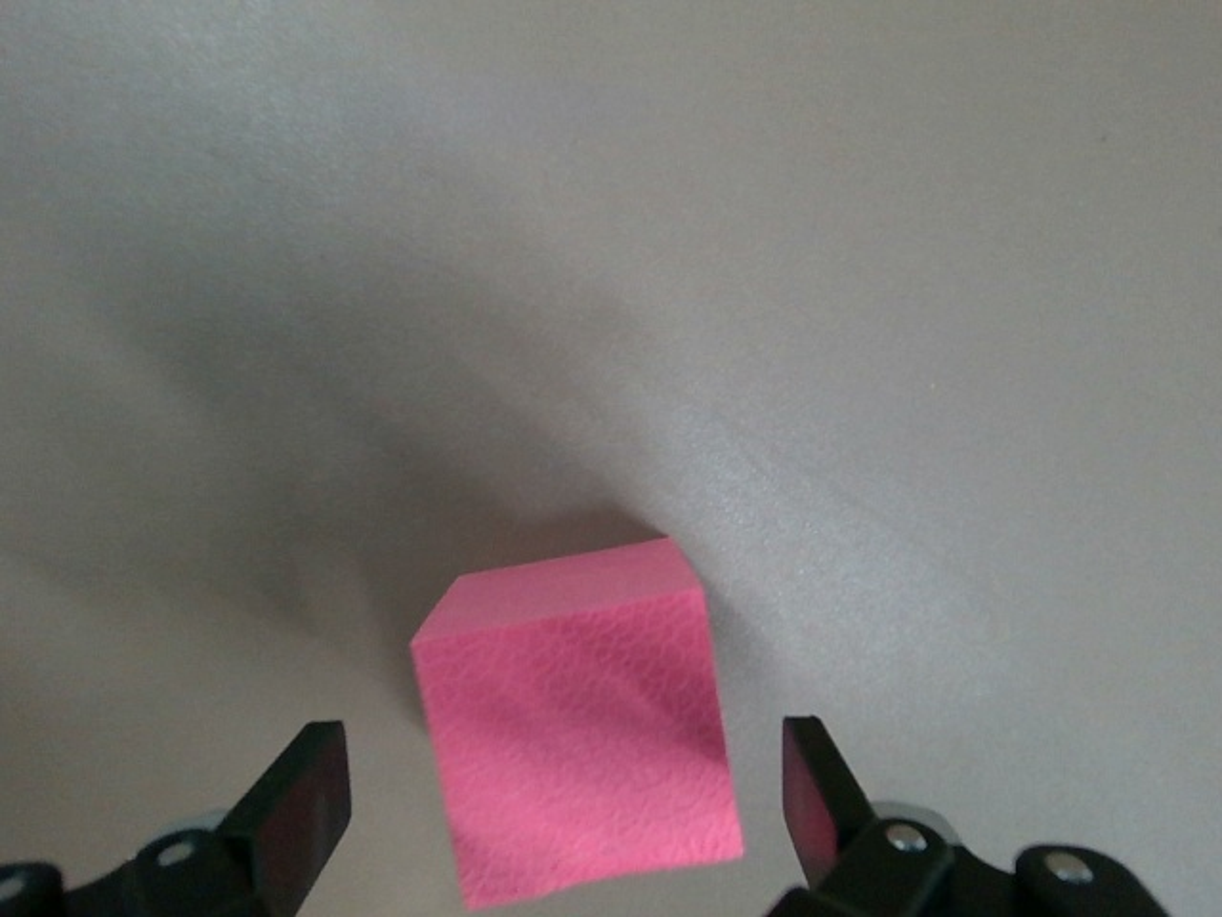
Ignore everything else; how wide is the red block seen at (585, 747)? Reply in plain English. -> About 0.059 metres.
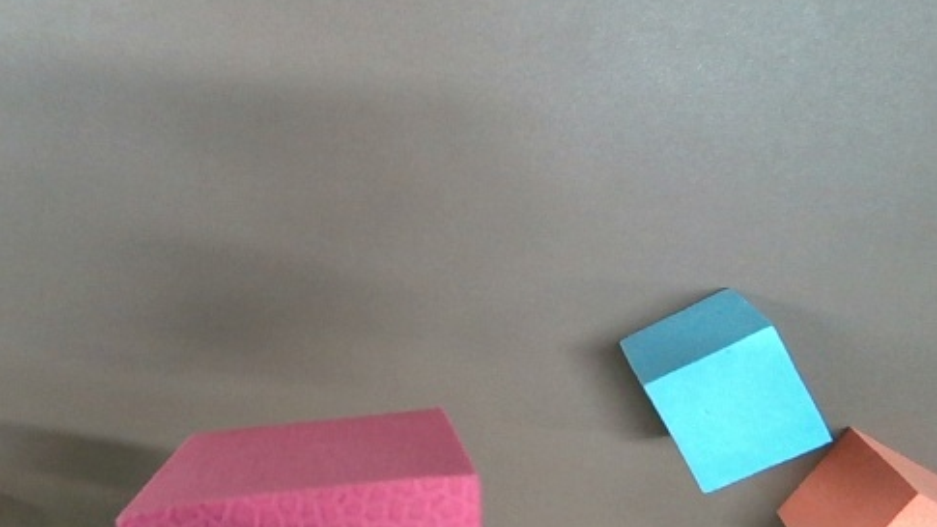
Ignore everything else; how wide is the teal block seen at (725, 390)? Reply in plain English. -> About 0.058 metres.
